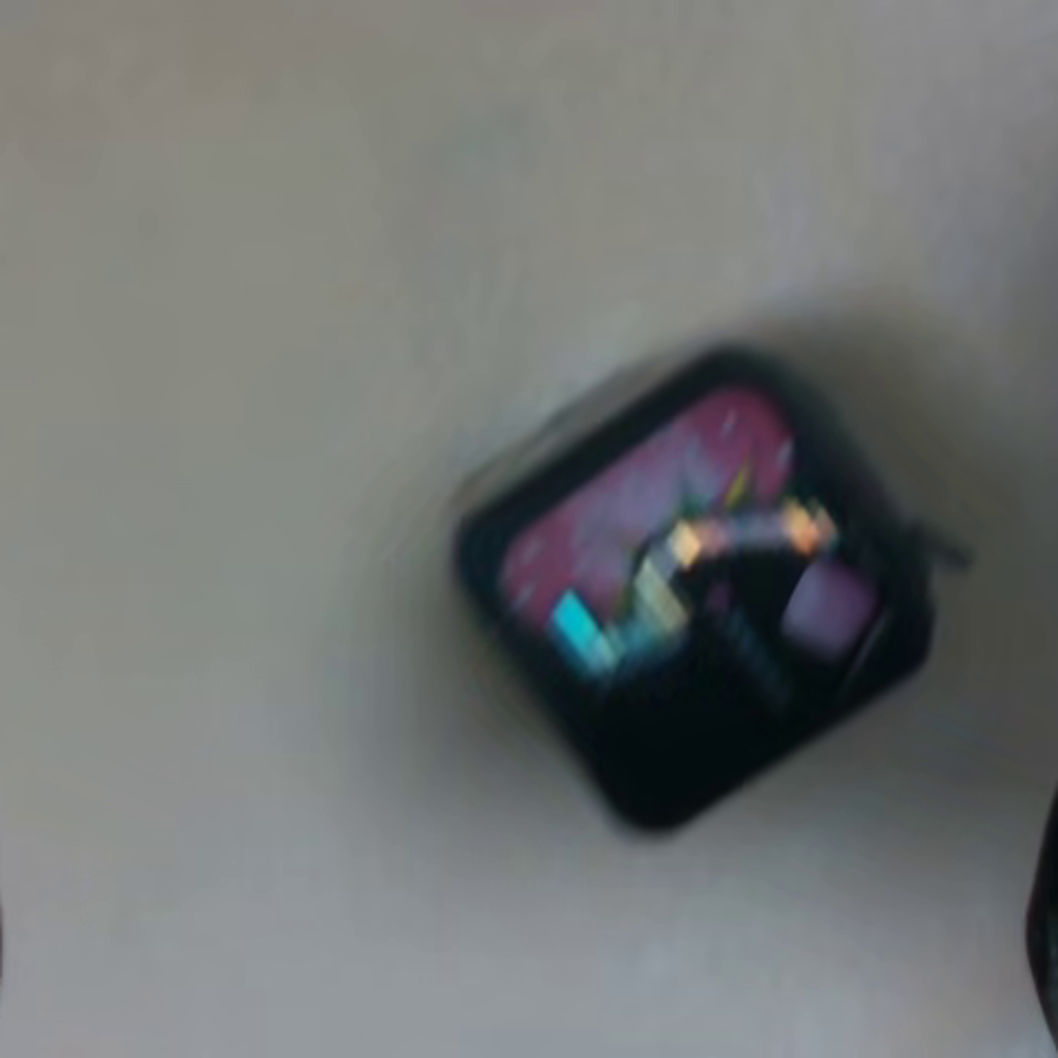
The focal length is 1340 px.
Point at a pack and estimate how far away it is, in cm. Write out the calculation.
Position in the image: (691, 578)
Endpoints: (537, 691), (866, 466)
Size in the image = sqrt((866 - 537)**2 + (691 - 466)**2) = 399 px
Physical size ~ 4.5 cm
Distance from the camera = focal length * physical size / size in the image = 1340 * 4.5 / 399 = 15.1 cm
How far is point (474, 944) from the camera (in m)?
0.236
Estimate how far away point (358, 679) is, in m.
0.233
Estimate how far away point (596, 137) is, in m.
0.227
